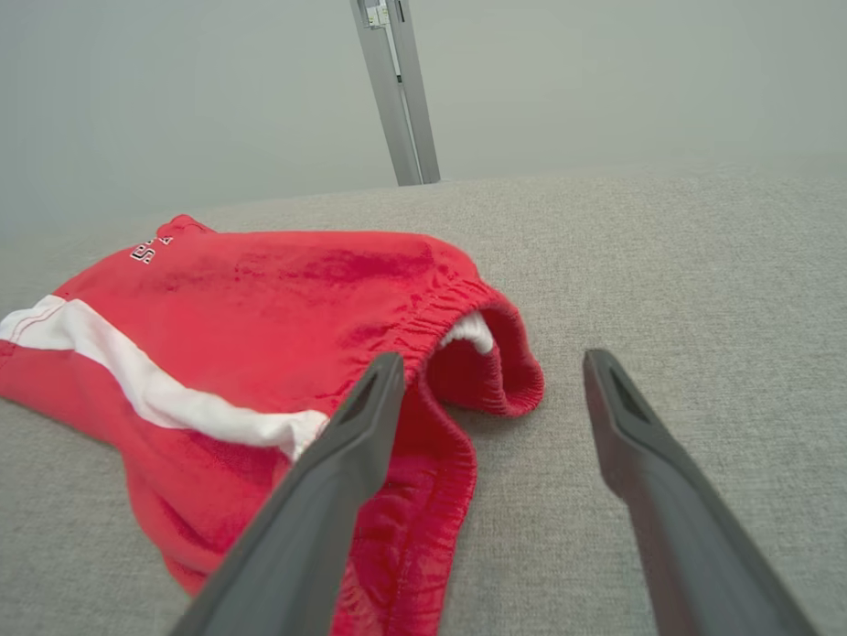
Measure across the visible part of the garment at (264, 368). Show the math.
Physical size: about 13.9 cm
Edges: (174, 575), (323, 233)
Size in pixels = sqrt((323 - 174)^2 + (575 - 233)^2) = 373 px
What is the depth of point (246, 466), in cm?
16.4
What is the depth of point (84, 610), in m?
0.159
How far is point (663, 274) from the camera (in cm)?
25.4
